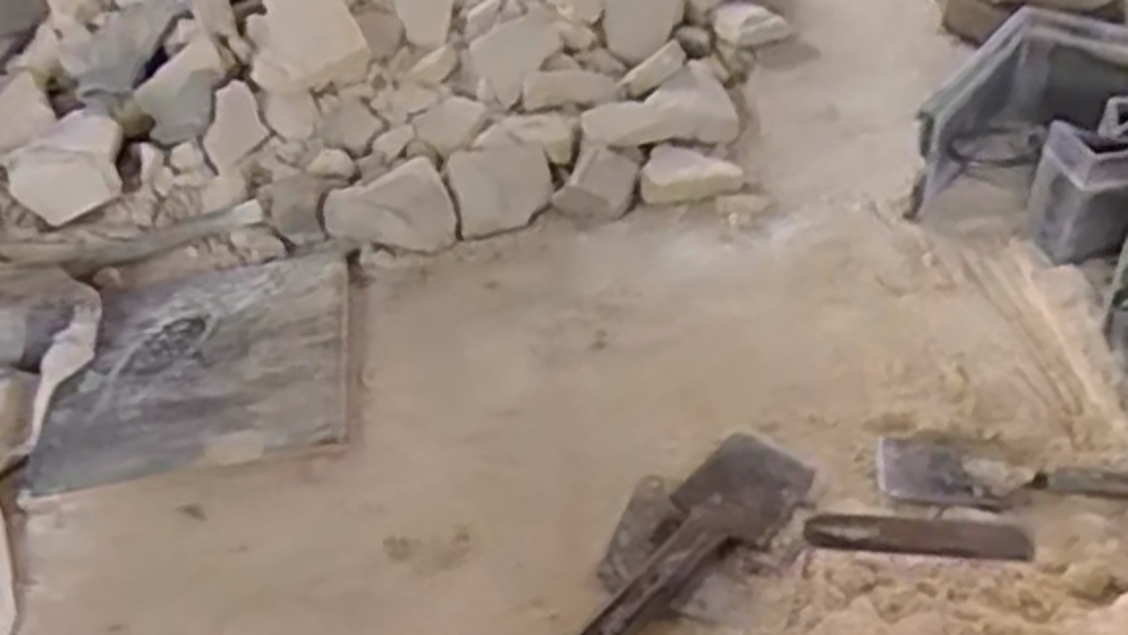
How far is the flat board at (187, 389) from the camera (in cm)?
95.7
